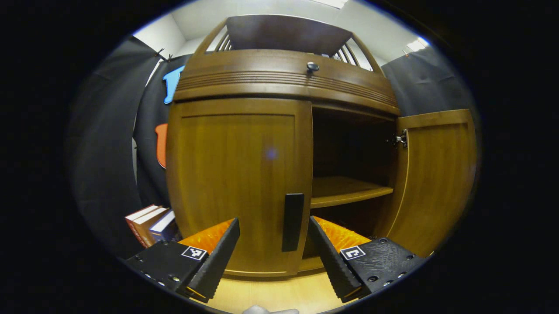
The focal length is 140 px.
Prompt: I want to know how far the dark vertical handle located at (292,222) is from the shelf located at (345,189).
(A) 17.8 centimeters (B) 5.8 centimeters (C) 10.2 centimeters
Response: A

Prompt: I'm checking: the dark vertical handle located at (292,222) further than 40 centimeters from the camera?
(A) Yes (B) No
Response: B

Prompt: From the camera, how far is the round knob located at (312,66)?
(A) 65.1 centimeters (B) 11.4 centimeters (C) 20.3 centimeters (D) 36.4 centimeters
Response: C

